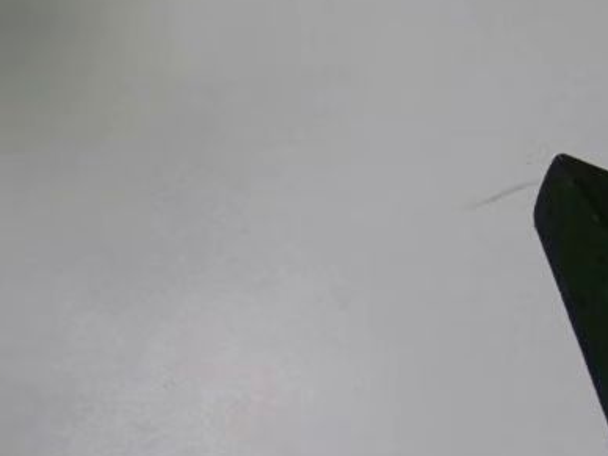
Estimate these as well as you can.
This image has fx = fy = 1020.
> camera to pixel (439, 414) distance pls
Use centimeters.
30.8 cm
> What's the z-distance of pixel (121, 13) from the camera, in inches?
10.5 in
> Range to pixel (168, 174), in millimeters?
276 mm
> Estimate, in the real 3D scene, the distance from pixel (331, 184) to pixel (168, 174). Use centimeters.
4.6 cm
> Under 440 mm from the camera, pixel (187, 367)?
yes
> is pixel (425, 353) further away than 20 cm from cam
yes
